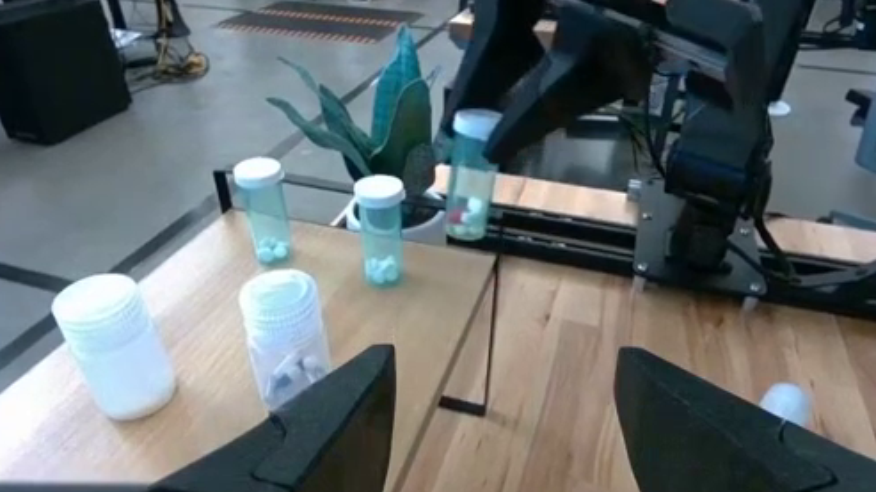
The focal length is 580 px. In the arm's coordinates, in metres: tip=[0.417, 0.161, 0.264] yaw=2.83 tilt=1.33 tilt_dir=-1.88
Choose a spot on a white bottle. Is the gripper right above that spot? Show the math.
White bottle: at (98, 308)
Where the gripper would land: below the picture
Gap right in the picture ≈ -0.159 m
Gap up in the picture ≈ 0.105 m
Picture right, in the arm's axes = (cos(yaw), sin(yaw)) = (cos(2.83), sin(2.83)) = (-0.952, 0.307)
Picture up, in the arm's axes = (-sin(yaw), cos(yaw)) = (-0.307, -0.952)
Move = gap right · picture right + gap up · picture up = -0.159 · (-0.952, 0.307) + 0.105 · (-0.307, -0.952) = (0.119, -0.149) m
Goal = tip + move = (0.417, 0.161) + (0.119, -0.149) = (0.536, 0.012) m
Length of the move = √(0.119² + (-0.149)²) = 0.191 m
Lined up (within 0.02 m)? 0.191 ≥ 0.02, so no
